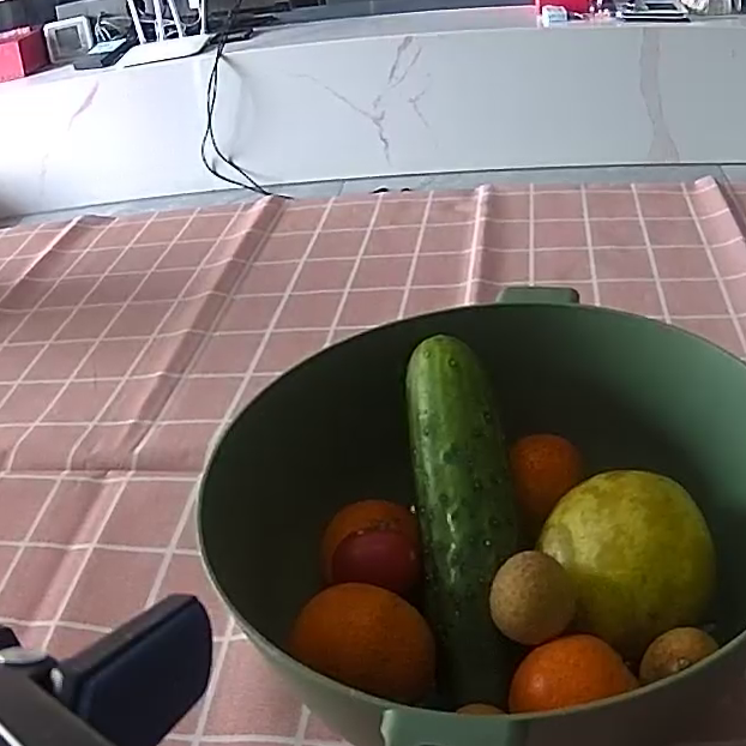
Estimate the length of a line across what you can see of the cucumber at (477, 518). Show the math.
Physical size ≈ 3.3 cm
Edge pixels: (419, 525), (519, 514)
Size in pixels = √((519 − 419)² + (525 − 514)²) = 101 px
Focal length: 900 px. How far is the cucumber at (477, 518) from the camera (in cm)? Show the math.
Distance = focal length × physical size / size in pixels = 900 × 3.3 / 101 = 29.4 cm
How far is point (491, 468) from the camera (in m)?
0.303
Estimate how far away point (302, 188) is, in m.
1.813
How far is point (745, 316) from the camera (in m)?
0.492
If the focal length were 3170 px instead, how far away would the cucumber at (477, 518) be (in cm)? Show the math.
Distance = focal length × physical size / size in pixels = 3170 × 3.3 / 101 = 103.6 cm
